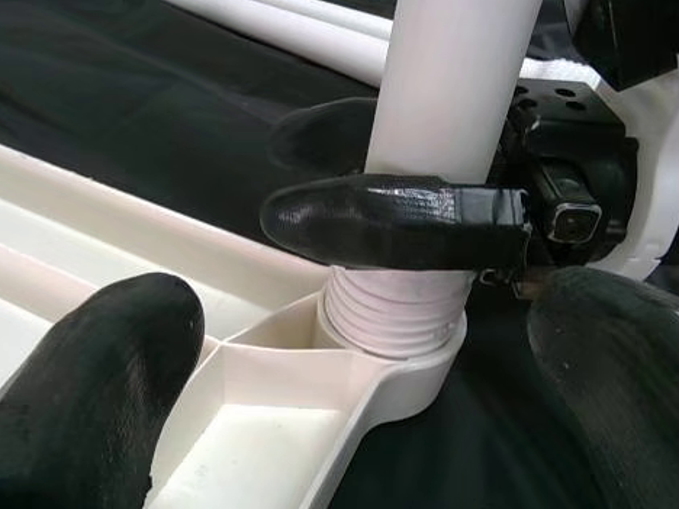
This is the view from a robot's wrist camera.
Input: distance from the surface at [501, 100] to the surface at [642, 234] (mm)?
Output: about 55 mm
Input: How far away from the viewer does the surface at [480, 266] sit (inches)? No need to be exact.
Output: about 6 in
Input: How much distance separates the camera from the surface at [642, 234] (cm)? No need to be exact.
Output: about 17 cm
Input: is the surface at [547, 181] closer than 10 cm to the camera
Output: no
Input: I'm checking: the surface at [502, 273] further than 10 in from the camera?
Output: no
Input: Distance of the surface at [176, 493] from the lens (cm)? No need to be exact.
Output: about 18 cm
